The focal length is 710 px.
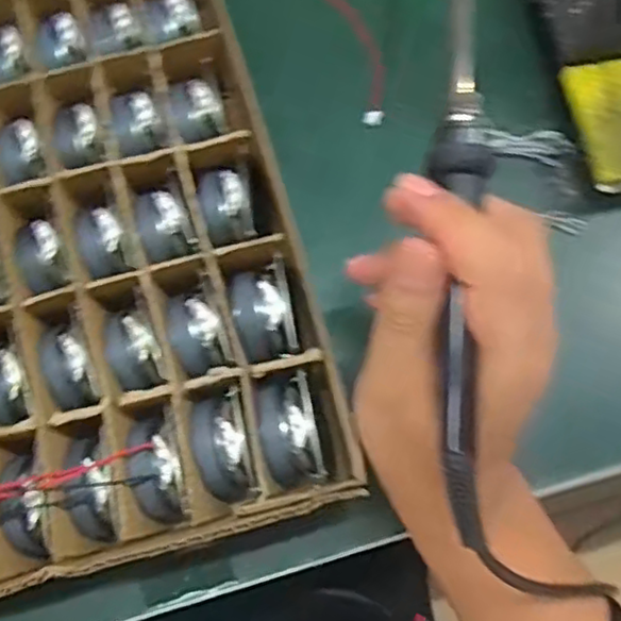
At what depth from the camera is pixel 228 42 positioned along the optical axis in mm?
342

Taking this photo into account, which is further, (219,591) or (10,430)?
(219,591)

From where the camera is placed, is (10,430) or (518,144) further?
(518,144)

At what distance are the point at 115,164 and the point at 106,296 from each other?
6.2 cm

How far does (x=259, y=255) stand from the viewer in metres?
0.316

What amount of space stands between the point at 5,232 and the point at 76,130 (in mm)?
61

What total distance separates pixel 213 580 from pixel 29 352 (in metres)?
0.133

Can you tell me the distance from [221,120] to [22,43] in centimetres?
10.8

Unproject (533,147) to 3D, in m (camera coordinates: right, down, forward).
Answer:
(0.116, -0.086, 0.390)

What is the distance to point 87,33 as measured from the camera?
1.123ft

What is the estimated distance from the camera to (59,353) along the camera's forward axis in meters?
0.302

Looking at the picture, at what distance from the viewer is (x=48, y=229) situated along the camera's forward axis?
1.013ft

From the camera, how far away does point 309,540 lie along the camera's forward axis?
332 mm

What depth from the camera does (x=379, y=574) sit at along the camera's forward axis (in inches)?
18.29

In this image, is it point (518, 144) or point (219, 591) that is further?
point (518, 144)

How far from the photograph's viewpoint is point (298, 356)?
30.0 centimetres

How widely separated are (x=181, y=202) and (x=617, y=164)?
0.708 ft

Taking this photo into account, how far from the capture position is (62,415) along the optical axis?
0.934 ft

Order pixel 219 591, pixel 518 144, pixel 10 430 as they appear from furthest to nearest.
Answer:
pixel 518 144
pixel 219 591
pixel 10 430

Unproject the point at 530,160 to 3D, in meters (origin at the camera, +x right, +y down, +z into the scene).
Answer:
(0.115, -0.080, 0.392)

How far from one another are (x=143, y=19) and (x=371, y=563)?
35.3cm

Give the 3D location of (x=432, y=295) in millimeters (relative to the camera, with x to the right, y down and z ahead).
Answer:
(41, -5, 250)

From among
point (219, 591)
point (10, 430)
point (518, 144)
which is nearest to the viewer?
point (10, 430)
